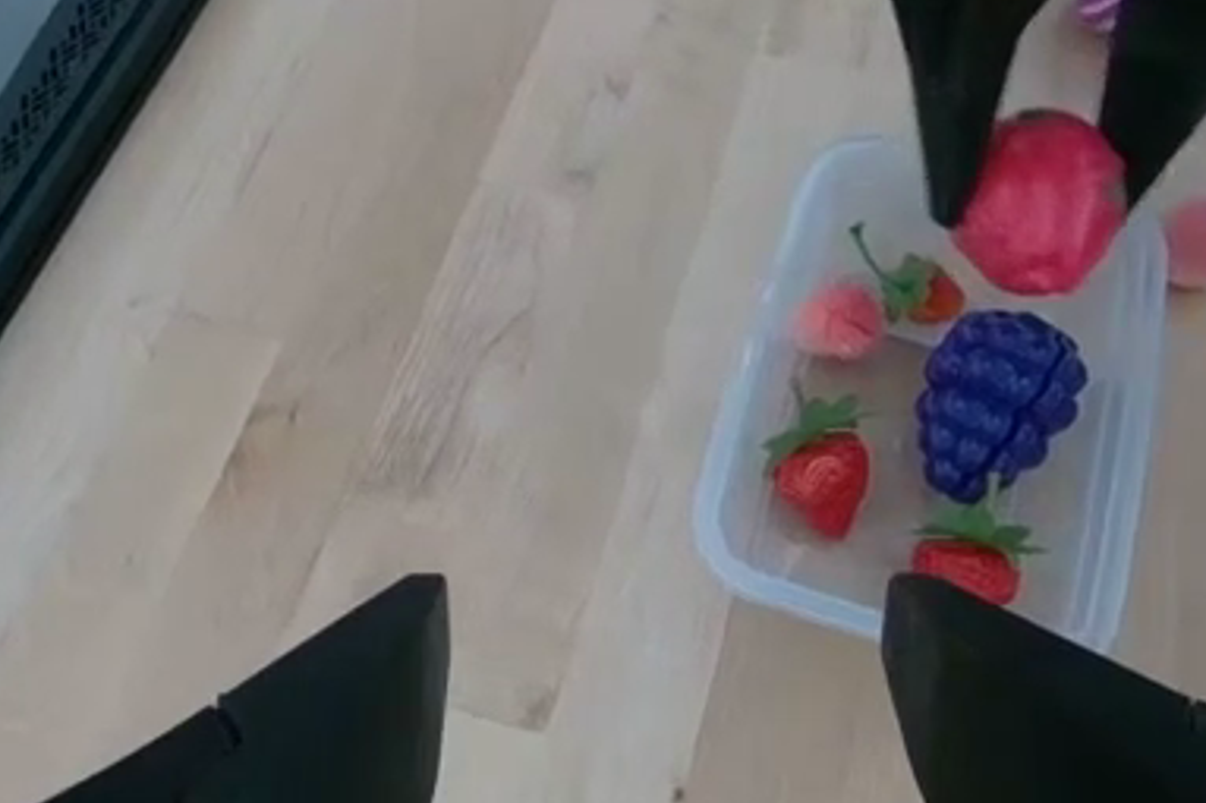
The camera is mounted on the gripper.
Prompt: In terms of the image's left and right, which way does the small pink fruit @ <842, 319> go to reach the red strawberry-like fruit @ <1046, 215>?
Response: right

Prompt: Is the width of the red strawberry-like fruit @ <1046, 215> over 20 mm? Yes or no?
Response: yes

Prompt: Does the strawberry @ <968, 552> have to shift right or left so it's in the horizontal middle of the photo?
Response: left

